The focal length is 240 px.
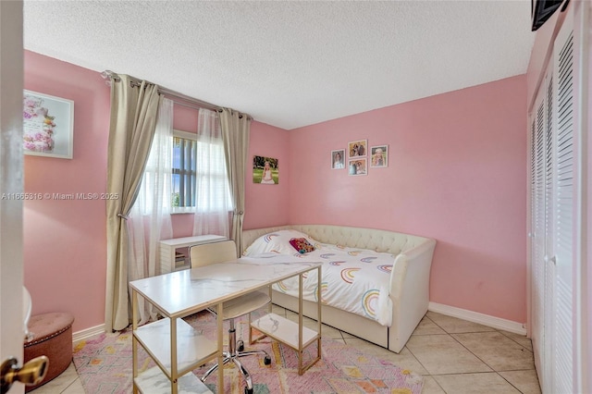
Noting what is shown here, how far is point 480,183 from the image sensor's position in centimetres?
262

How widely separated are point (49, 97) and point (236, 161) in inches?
75.0

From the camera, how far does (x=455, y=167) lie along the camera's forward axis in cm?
277

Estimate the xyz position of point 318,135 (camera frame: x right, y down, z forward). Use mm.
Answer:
(370, -1005, 3996)

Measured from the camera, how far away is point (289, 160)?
4.42 meters

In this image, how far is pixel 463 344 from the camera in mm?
2201

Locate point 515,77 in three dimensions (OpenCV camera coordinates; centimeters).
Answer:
(218, -119, 242)

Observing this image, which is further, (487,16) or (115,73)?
(115,73)

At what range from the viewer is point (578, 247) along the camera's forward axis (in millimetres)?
810

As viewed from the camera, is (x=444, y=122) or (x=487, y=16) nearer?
(x=487, y=16)

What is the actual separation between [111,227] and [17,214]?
88.2 inches

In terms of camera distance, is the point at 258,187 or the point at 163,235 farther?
the point at 258,187

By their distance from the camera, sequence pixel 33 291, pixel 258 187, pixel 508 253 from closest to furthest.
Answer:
pixel 33 291 < pixel 508 253 < pixel 258 187

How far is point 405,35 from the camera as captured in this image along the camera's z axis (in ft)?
5.99

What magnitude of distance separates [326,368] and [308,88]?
267 centimetres

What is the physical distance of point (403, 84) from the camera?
263cm

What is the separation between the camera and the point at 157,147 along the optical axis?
8.82ft

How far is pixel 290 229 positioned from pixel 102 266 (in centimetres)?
247

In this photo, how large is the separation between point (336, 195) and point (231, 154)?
1.67m

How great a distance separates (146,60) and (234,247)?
183 cm

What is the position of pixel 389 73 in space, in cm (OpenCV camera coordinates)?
(92, -121, 239)

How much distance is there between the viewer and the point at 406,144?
3.11 metres

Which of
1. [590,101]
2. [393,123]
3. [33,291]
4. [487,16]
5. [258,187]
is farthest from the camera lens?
[258,187]
